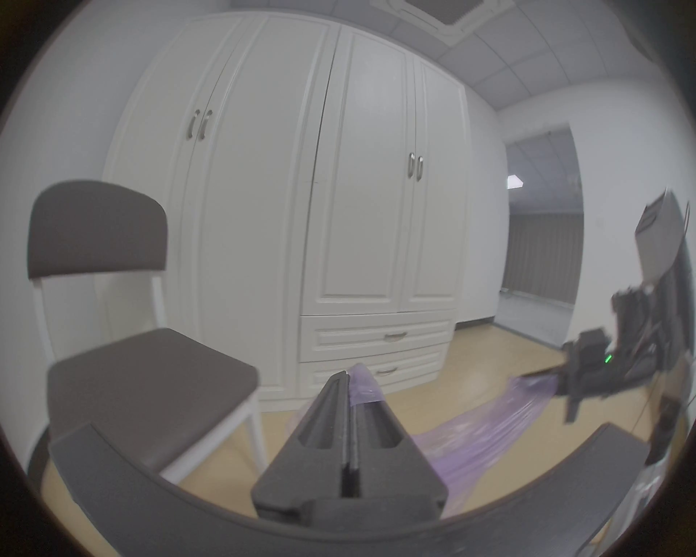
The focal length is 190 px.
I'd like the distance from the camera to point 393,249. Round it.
The depth is 70cm.

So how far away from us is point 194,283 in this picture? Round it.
I'd estimate 48cm.

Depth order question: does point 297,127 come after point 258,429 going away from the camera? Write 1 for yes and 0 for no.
1

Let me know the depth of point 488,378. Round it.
Point 488,378 sits about 94cm away.

